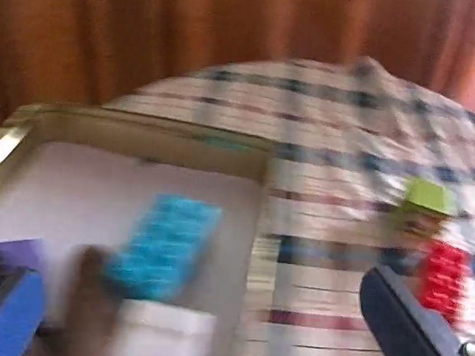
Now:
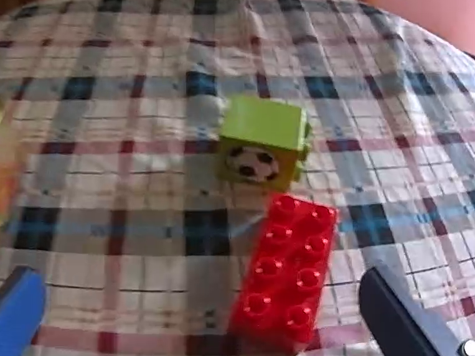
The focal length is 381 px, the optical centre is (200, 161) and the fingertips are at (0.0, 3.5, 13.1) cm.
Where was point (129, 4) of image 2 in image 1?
[307, 87]
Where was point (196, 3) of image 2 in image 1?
[357, 96]
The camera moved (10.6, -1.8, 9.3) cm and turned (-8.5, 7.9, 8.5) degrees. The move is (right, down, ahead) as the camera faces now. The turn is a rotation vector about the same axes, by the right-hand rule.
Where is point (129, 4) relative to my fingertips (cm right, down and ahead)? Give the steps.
Match in image 1: (307, 87)
Lens distortion: too large to triangulate
Estimated depth: about 30.9 cm
Right of the camera: about -6.3 cm
Down from the camera: about -13.8 cm
From the fingertips = (right, down, depth) - fingertips = (-6.3, -13.8, 30.9) - (0.0, 3.5, 13.1) = (-6.3, -17.3, 17.8) cm
Between the fingers? no
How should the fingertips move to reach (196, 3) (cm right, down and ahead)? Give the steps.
Match in image 1: (357, 96)
Lens distortion: too large to triangulate
Estimated depth: about 31.0 cm
Right of the camera: about -0.4 cm
Down from the camera: about -13.7 cm
From the fingertips = (right, down, depth) - fingertips = (-0.4, -13.7, 31.0) - (0.0, 3.5, 13.1) = (-0.4, -17.2, 17.9) cm
Between the fingers? no
